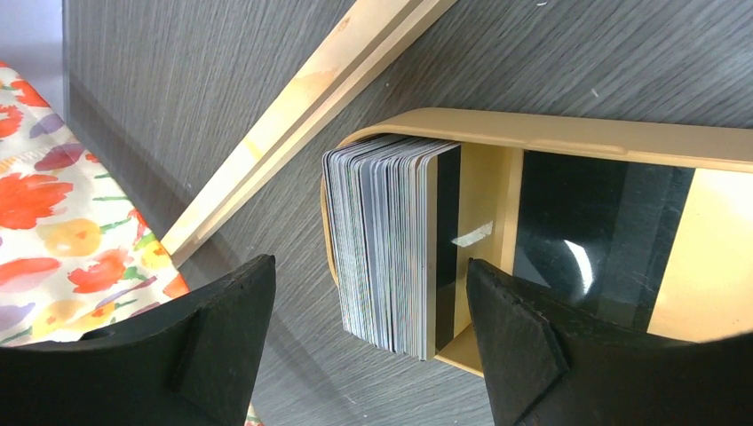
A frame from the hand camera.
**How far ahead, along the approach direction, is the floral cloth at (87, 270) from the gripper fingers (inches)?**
About 2.1 in

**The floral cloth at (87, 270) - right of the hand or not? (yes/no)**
No

